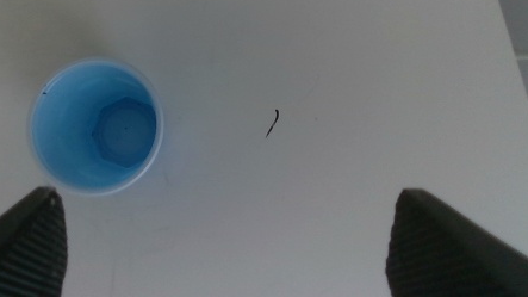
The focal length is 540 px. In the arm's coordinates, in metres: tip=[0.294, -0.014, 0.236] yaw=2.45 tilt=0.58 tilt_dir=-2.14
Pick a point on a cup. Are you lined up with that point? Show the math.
Cup: pixel (97, 124)
Going straight down, the gripper lands at: (239, 216)
Offset right in the picture ≈ -0.092 m
Offset up in the picture ≈ 0.059 m
Picture right, in the arm's axes = (cos(yaw), sin(yaw)) = (cos(2.45), sin(2.45)) = (-0.770, 0.638)
Picture up, in the arm's axes = (-sin(yaw), cos(yaw)) = (-0.638, -0.770)
Move = offset right × picture right + offset up × picture up = -0.092 × (-0.770, 0.638) + 0.059 × (-0.638, -0.770) = (0.033, -0.104) m
Goal = tip + move = (0.294, -0.014) + (0.033, -0.104) = (0.327, -0.118) m
Distance to move = √(0.033² + (-0.104)²) = 0.109 m
Lined up (within 0.02 m)? 0.109 ≥ 0.02, so no
